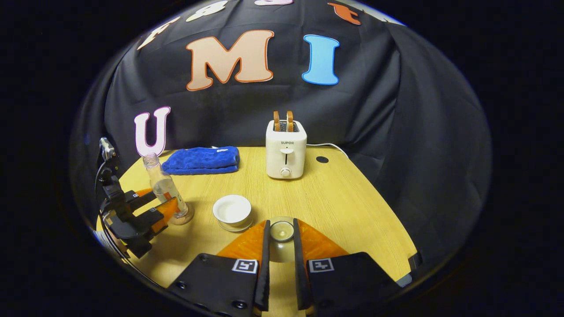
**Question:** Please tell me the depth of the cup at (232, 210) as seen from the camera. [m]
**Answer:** The cup at (232, 210) sits about 0.292 meters away.

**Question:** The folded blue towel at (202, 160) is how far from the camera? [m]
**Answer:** 0.508 meters, roughly.

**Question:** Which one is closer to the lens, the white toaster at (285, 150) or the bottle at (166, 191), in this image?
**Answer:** The bottle is nearer.

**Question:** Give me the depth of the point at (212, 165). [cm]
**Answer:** The point at (212, 165) sits about 48.3 centimeters away.

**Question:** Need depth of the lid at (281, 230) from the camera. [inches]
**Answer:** I'd say 4.9 inches.

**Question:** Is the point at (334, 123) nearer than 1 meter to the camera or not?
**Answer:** Yes

